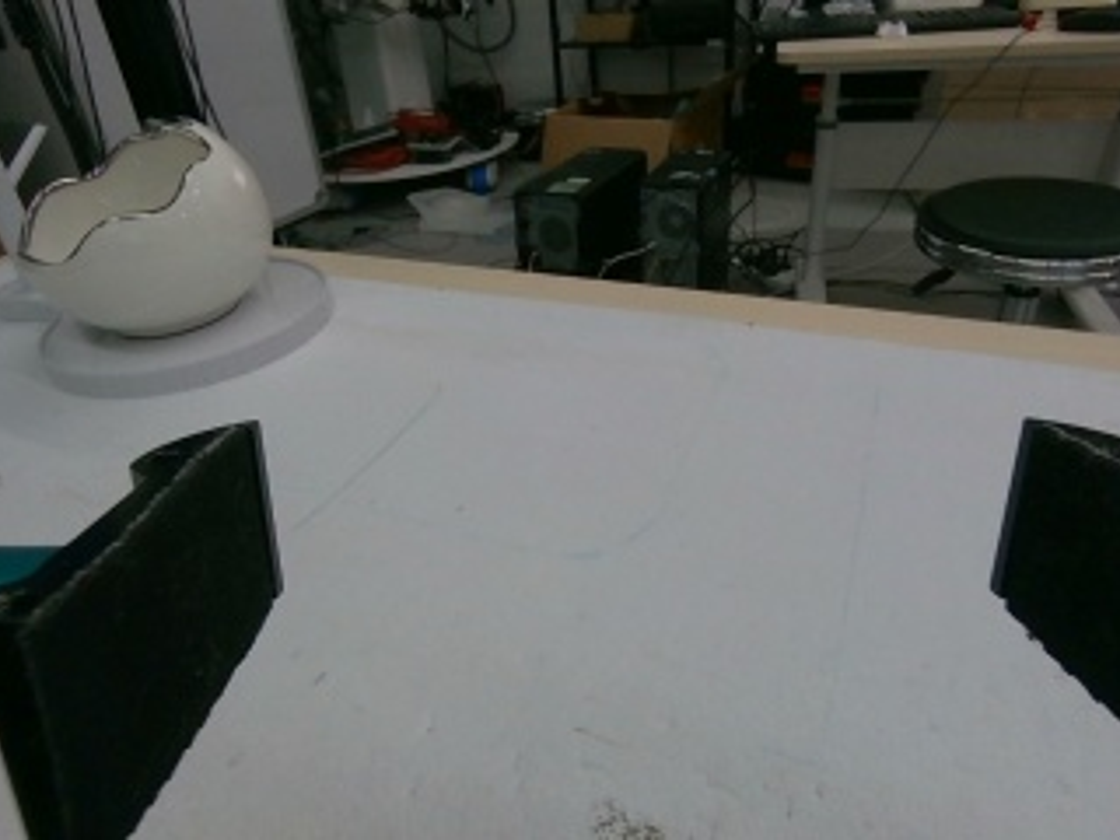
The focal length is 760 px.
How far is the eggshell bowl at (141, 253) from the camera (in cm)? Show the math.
Actual span ≈ 12.3 cm
Edge pixels: (54, 301), (253, 178)
Span in the image = √((253 − 54)² + (301 − 178)²) = 234 px
Depth = focal length × actual span ÷ span in the image = 760 × 12.3 ÷ 234 = 39.9 cm
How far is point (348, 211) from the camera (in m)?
2.94
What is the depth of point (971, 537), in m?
0.27
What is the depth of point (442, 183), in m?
2.99
